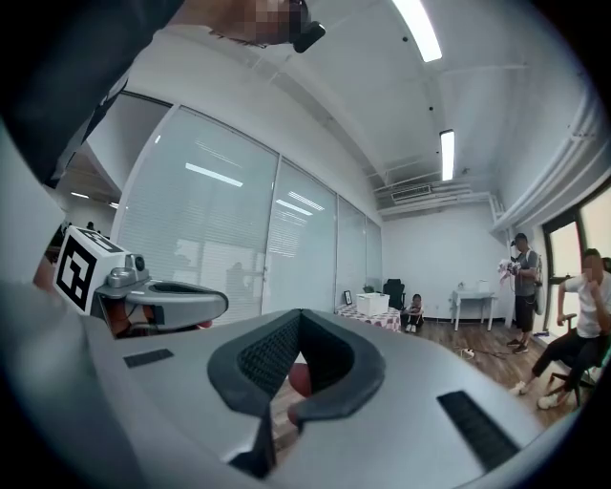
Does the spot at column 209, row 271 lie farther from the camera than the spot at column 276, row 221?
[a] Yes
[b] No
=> b
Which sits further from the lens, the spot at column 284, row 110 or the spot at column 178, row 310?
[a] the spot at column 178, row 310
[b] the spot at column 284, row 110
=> b
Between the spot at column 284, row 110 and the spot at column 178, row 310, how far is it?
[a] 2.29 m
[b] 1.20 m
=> a
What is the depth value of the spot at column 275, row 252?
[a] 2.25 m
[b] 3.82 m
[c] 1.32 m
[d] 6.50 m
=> c
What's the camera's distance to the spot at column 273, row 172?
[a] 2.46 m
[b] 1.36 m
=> b
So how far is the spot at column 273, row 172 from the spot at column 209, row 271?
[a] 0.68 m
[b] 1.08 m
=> b
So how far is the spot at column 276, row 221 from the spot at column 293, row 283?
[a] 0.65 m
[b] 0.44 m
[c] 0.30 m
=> a
